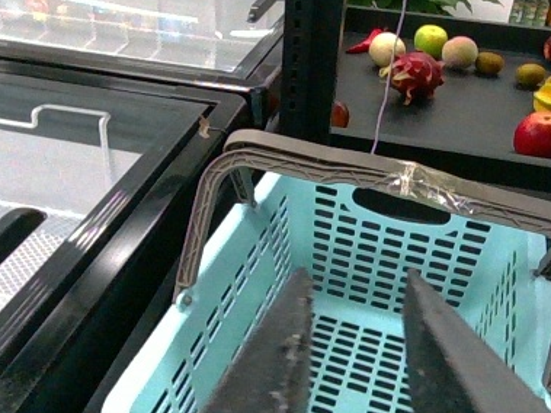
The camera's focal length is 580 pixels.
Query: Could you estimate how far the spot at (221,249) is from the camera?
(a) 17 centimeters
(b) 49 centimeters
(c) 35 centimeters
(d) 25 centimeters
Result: b
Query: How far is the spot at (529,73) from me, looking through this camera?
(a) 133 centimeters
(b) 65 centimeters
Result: a
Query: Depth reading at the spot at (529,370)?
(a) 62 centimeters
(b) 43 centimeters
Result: b
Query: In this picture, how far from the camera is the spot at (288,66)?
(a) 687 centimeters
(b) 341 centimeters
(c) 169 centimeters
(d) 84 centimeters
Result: d
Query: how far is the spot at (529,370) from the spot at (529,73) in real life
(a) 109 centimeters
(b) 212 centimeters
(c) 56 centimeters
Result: a
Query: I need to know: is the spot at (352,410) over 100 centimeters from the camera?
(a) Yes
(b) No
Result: b
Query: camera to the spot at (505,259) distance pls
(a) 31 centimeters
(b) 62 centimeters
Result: b
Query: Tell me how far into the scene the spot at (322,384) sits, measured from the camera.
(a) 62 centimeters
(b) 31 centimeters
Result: a
